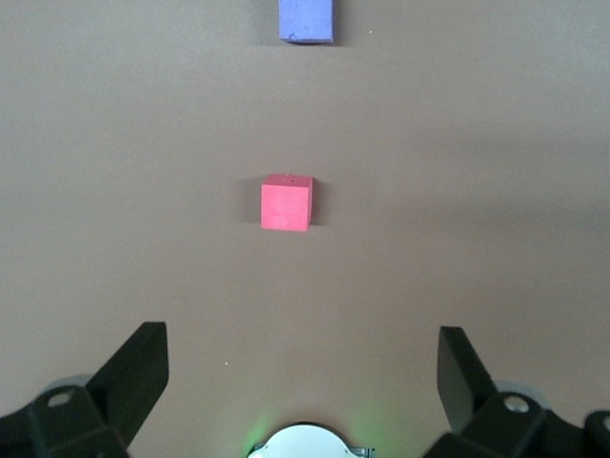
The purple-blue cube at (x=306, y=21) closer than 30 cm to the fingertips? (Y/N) N
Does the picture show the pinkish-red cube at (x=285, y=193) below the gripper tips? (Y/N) N
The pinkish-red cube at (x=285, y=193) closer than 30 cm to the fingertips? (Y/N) N
